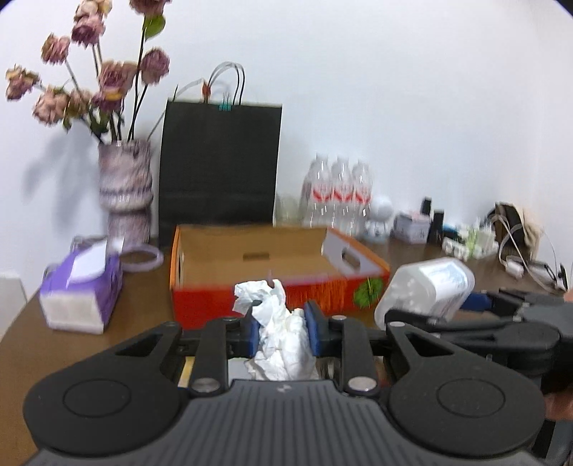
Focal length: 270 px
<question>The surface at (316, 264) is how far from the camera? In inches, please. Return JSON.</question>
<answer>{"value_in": 22.6}</answer>
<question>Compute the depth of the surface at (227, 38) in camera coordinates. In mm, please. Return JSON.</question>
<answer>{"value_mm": 523}</answer>
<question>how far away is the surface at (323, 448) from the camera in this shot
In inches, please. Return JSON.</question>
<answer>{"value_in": 1.5}</answer>
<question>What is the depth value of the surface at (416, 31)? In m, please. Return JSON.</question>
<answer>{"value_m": 0.616}</answer>
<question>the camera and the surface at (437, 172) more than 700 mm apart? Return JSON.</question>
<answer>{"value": true}</answer>
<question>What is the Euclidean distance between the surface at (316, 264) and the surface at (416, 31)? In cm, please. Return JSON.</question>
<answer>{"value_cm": 85.6}</answer>
